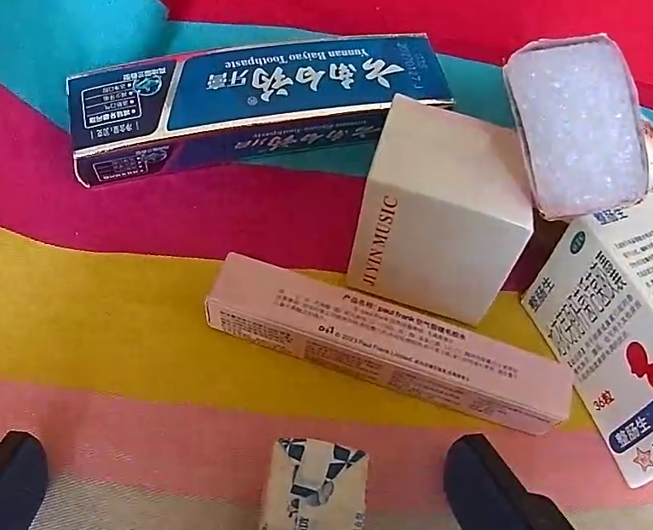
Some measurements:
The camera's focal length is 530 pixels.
If you stretched a string from the spot at (x=240, y=198) straight to the spot at (x=524, y=338), how long would it be? About 96 millimetres.
Tell me the distance from the camera to the spot at (x=240, y=198). 162 millimetres from the camera.
Of the spot at (x=169, y=371) and the spot at (x=303, y=254), which one is farther from the camera? The farther one is the spot at (x=303, y=254).
